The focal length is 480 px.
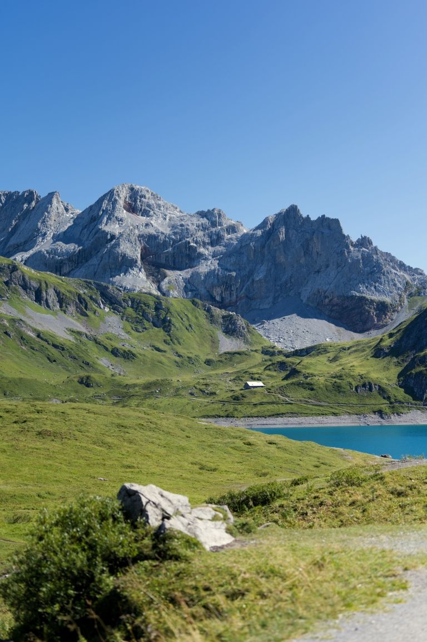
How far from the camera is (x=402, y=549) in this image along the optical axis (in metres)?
21.9

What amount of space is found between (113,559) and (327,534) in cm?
1277

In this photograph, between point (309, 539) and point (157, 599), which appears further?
point (309, 539)

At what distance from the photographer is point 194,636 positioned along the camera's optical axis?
15570mm

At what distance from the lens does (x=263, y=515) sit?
38.8 meters

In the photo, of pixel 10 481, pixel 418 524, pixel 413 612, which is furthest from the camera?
pixel 10 481

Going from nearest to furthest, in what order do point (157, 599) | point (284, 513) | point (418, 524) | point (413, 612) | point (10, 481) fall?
point (413, 612) → point (157, 599) → point (418, 524) → point (284, 513) → point (10, 481)

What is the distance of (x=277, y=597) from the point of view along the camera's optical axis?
17359 millimetres

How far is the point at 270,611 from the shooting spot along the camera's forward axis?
16.7m

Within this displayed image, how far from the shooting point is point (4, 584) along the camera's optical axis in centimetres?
2378

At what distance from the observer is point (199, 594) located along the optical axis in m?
18.3

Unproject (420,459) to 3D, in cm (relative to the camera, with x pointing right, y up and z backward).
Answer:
(2369, -1581, -5478)

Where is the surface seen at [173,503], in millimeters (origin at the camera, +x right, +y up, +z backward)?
(-2239, -10273, -26906)

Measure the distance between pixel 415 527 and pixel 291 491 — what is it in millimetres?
19086

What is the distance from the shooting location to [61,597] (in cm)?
2111

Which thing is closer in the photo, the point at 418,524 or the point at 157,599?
the point at 157,599

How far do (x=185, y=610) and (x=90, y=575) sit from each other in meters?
6.03

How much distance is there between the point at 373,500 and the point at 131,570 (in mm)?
21637

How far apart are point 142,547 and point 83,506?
171 inches

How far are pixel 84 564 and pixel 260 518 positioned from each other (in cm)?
1959

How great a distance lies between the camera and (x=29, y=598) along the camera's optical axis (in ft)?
72.7

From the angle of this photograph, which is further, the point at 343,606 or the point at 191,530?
the point at 191,530

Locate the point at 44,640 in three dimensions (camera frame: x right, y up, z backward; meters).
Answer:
(-7.25, -13.68, -20.52)
